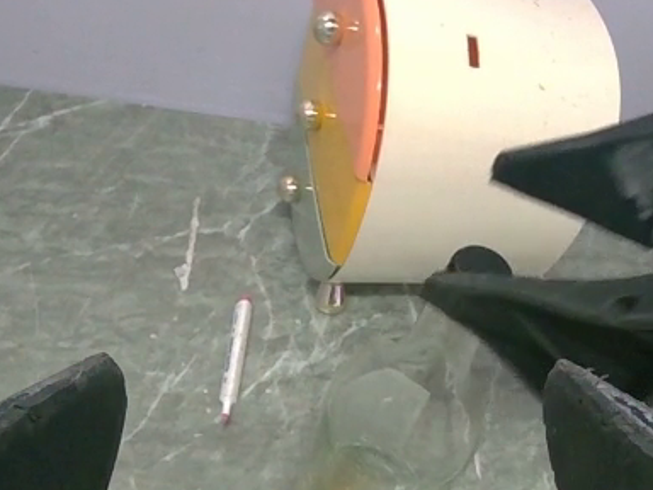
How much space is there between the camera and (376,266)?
52.0cm

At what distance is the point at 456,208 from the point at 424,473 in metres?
0.177

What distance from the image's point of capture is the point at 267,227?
0.656 m

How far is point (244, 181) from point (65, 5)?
21.7 cm

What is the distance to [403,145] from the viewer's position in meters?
0.447

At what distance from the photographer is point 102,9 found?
2.200ft

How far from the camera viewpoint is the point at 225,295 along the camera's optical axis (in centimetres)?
59.6

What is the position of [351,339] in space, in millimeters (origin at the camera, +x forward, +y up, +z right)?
(590, -77, 21)

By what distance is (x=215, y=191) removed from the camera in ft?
2.200

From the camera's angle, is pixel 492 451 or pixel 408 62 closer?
pixel 408 62

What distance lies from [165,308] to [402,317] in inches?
7.59

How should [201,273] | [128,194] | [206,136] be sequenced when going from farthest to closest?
1. [206,136]
2. [128,194]
3. [201,273]

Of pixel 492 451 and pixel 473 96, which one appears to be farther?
pixel 492 451

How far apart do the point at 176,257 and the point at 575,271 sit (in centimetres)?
37.2

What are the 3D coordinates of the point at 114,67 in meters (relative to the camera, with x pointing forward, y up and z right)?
(0.712, 0.167, -0.199)

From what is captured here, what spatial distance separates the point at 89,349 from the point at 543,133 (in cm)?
35.2

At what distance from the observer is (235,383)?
21.16 inches

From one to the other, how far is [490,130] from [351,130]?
0.087 metres

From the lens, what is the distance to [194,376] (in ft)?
1.772

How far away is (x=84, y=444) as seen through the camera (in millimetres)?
127

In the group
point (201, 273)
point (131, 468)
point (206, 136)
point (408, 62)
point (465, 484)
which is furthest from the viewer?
point (206, 136)

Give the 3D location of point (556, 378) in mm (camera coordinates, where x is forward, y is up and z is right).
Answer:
(138, -26, 44)
